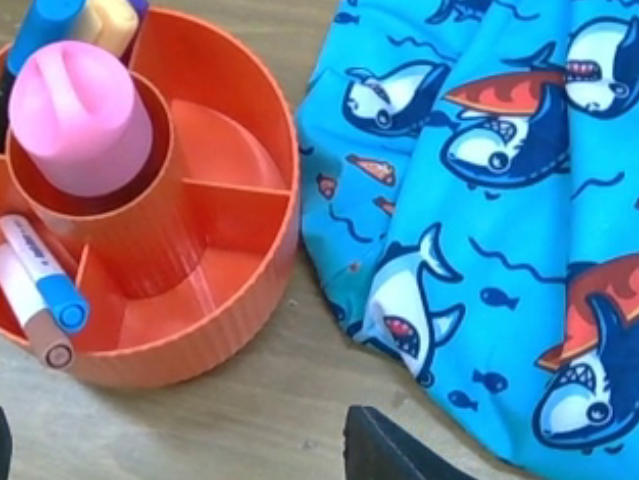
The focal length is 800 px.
> Compare the depth of the blue shark-print cloth at (x=609, y=133) and the pink tube at (x=82, y=113). Which is farther?
the blue shark-print cloth
> Compare the depth of the tub at (x=160, y=362) and the surface at (x=50, y=389). Which is farther?
the surface at (x=50, y=389)
> Compare the depth of the surface at (x=407, y=1) and the surface at (x=399, y=207). Which is farther?
the surface at (x=407, y=1)
> what is distance of the surface at (x=184, y=129) to the camera
roughly 38.8 cm
> Find the distance between the surface at (x=258, y=411) and the camera.
roughly 36.8 cm
